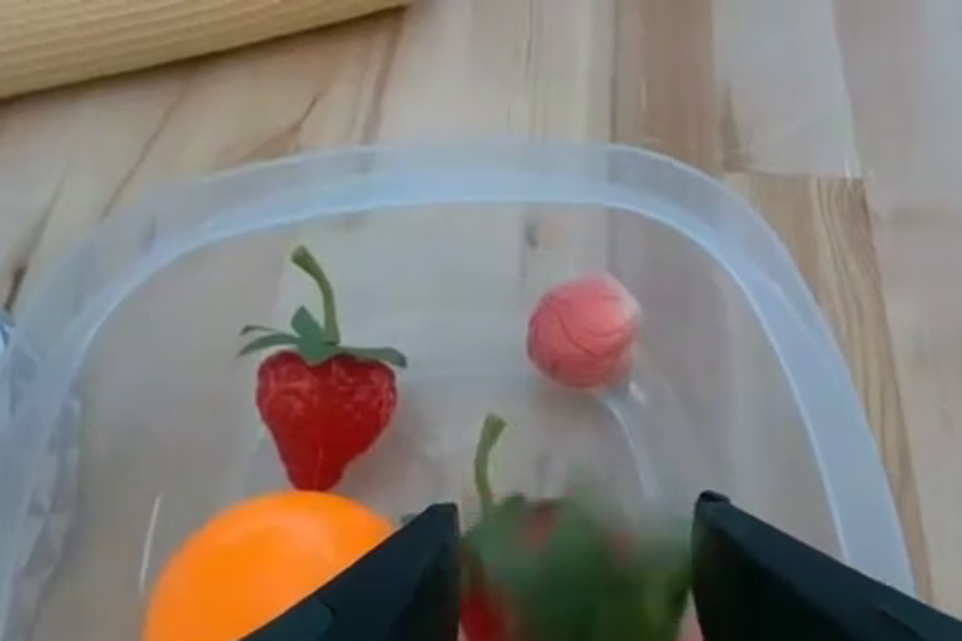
1. Would turning the camera left swing it toward or away from the red toy strawberry at (326, 387)?
Toward
2. If you numbered the tupperware and the orange ball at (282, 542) from left to right, which would get number 1: the tupperware or the orange ball?
The orange ball
3. With pixel rows counted downward from the top edge, which has the smaller row number, the orange ball or the red toy strawberry at (326, 387)?
The red toy strawberry
4. Panning a tight window horizontally from the tupperware toward the orange ball: is that a pan to the left or right?
Left
5. To stretch a string straight from the camera to one object, which needs the shorter string, the tupperware or the orange ball?
The orange ball
6. Working up from the photo's lower edge, would the orange ball be met later than the red toy strawberry at (326, 387)?
No
